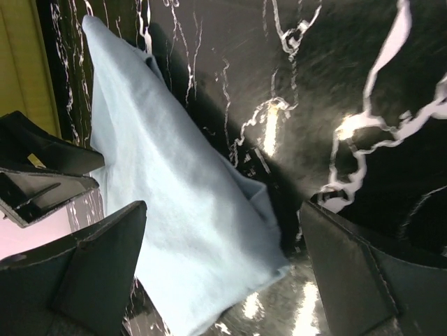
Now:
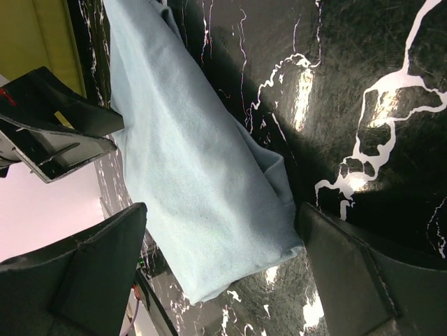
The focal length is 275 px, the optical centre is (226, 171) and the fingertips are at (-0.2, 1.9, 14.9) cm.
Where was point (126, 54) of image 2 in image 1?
[110, 96]
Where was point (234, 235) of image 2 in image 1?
[224, 261]
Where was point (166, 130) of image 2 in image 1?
[152, 166]
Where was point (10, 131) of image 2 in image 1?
out of view
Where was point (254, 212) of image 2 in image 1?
[244, 237]
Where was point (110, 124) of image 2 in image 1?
[89, 163]
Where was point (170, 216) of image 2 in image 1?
[157, 249]
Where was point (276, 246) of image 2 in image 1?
[266, 267]
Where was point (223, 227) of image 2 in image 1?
[213, 255]
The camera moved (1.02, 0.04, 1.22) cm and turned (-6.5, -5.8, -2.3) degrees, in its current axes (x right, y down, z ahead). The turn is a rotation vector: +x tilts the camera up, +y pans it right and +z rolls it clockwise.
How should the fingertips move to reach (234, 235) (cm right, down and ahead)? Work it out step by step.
In image 1: (224, 261)
Lens distortion: small
Without the rotation = (224, 261) rotated by (6.5, 5.8, 2.3) degrees = (249, 228)
Shift in x = 249 − 234 = 15 px
Pixels from centre = 249 − 226 = 23 px
Depth = (focal length × move right − pixels from centre × move ahead) / shift = (275 × 1.02 − 23 × 1.22) / 15 = (280.5 − 28.06) / 15 = 252.44 / 15 = 16.8 cm
Right of the camera = (x − centre x) × depth / focal length = (234 − 226) × 16.8 / 275 = 0.5 cm
Down from the camera = (y − centre y) × depth / focal length = (235 − 171) × 16.8 / 275 = 3.9 cm
From the fingertips = (right, down, depth) − fingertips = (0.5, 3.9, 16.8) − (-0.2, 1.9, 14.9) = (0.7, 2.0, 1.9) cm
If I closed now, would that point be between the fingertips? no
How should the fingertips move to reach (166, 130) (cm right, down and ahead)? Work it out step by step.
In image 1: (152, 166)
Lens distortion: small
Without the rotation = (152, 166) rotated by (6.5, 5.8, 2.3) degrees = (182, 133)
Shift in x = 182 − 166 = 16 px
Pixels from centre = 182 − 226 = -44 px
Depth = (focal length × move right − pixels from centre × move ahead) / shift = (275 × 1.02 − (-44) × 1.22) / 16 = (280.5 − (-53.68)) / 16 = 334.18 / 16 = 20.9 cm
Right of the camera = (x − centre x) × depth / focal length = (166 − 226) × 20.9 / 275 = -4.6 cm
Down from the camera = (y − centre y) × depth / focal length = (130 − 171) × 20.9 / 275 = -3.1 cm
From the fingertips = (right, down, depth) − fingertips = (-4.6, -3.1, 20.9) − (-0.2, 1.9, 14.9) = (-4.4, -5.0, 6.0) cm
If I closed now, would that point be between the fingertips? no
